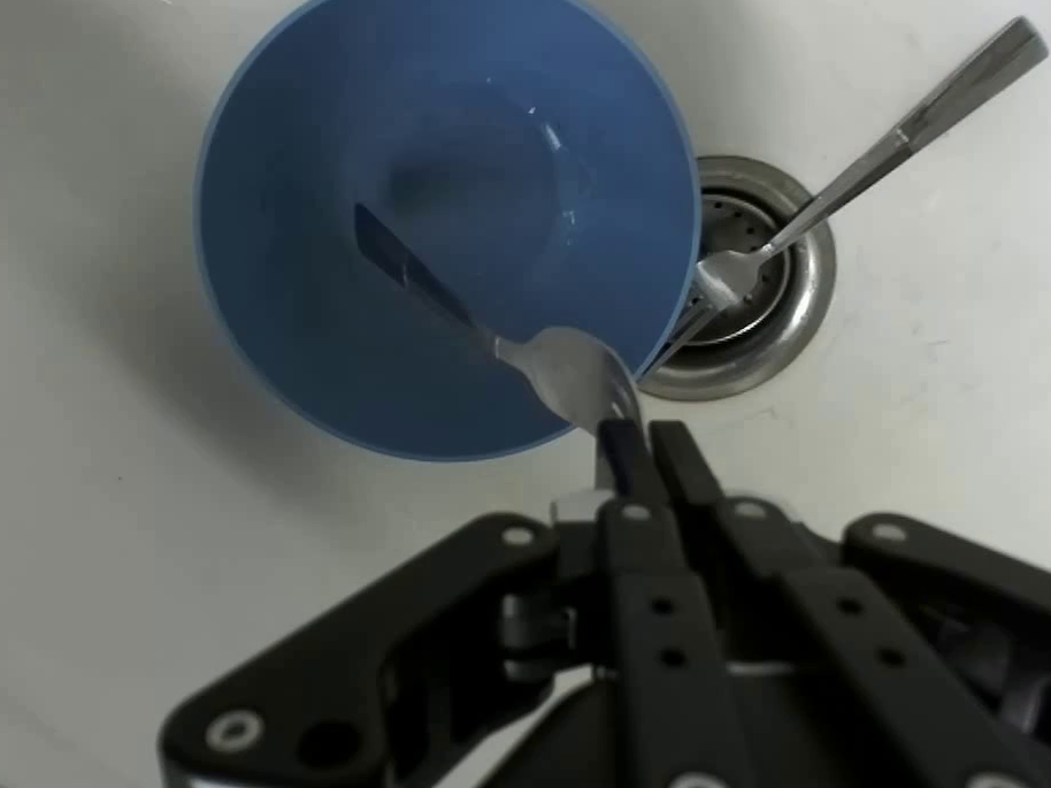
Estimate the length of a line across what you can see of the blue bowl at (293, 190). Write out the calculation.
Real span ≈ 16.6 cm
Edge pixels: (247, 361), (644, 59)
Apparent span = √((644 − 247)² + (361 − 59)²) = 499 px
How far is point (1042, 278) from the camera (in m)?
0.362
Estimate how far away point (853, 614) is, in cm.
9.6
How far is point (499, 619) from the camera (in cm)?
11.6
